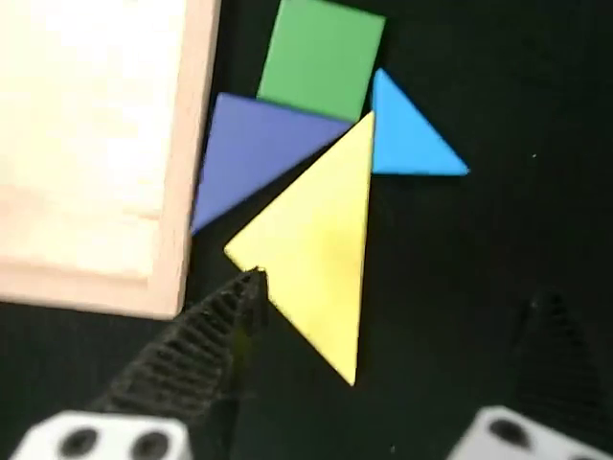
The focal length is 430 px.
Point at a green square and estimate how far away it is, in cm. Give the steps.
Position in the image: (321, 57)
Edge pixels: (269, 43), (371, 71)
Apparent size = sqrt((371 - 269)**2 + (71 - 43)**2) = 106 px
Physical size ~ 3.6 cm
Depth = focal length * physical size / apparent size = 430 * 3.6 / 106 = 14.6 cm
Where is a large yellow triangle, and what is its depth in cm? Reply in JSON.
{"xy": [317, 248], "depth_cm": 15.8}
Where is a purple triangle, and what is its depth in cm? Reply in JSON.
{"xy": [254, 154], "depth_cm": 15.2}
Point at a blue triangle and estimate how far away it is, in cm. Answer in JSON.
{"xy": [407, 138], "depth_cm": 15.1}
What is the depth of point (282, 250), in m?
0.158
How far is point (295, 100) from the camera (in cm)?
14.9
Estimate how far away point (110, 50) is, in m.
0.151
